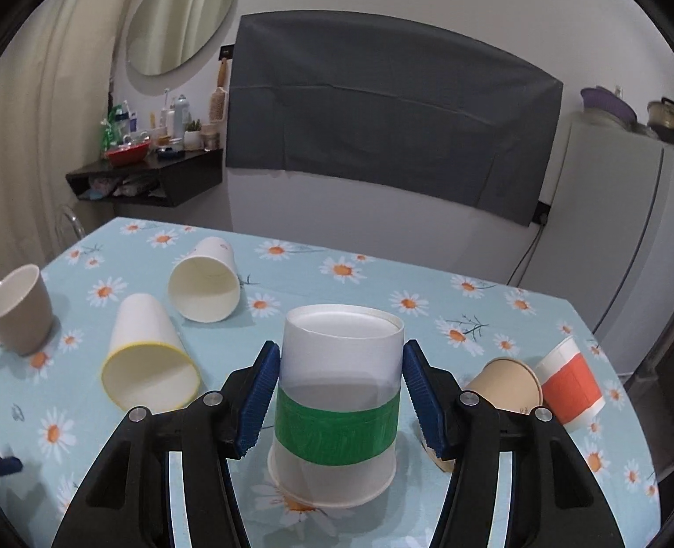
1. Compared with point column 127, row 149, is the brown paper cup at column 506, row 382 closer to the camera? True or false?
true
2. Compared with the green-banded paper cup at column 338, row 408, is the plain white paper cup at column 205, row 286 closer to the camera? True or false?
false
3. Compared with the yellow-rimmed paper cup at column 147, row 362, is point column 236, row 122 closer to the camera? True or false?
false
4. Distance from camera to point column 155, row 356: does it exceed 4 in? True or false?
true
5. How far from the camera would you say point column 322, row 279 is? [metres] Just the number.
0.352
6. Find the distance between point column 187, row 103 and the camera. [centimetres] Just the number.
75.0
